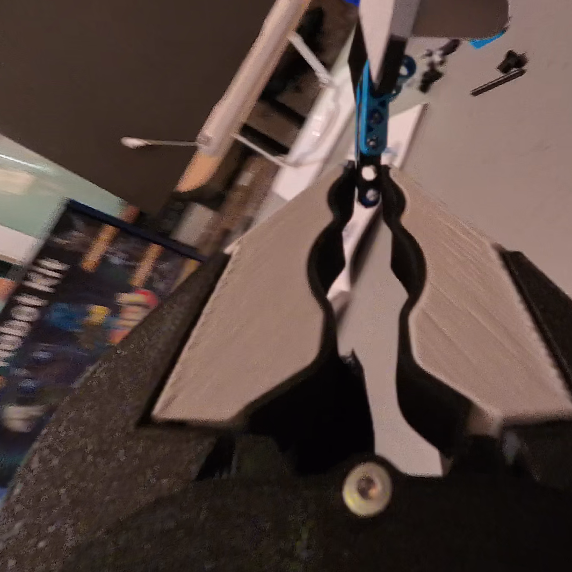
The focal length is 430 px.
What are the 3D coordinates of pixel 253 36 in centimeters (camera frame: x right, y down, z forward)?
(-3.6, -28.7, 46.8)

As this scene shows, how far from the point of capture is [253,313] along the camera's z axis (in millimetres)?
85

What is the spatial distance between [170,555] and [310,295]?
0.143ft

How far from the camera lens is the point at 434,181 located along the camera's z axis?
296mm

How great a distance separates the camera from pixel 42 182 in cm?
387.9

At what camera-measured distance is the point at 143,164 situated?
20.25 inches

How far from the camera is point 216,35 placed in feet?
1.55

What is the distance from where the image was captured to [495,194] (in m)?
0.23

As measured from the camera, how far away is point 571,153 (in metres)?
0.19

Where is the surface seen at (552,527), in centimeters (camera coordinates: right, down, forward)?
(3.0, 2.6, 4.9)

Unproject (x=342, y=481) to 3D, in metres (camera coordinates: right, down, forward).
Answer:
(0.008, 0.023, 0.057)

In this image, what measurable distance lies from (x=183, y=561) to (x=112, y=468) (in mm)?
19

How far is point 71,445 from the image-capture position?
0.07 metres

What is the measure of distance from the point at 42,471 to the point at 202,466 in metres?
0.02

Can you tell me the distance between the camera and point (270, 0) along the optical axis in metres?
0.46
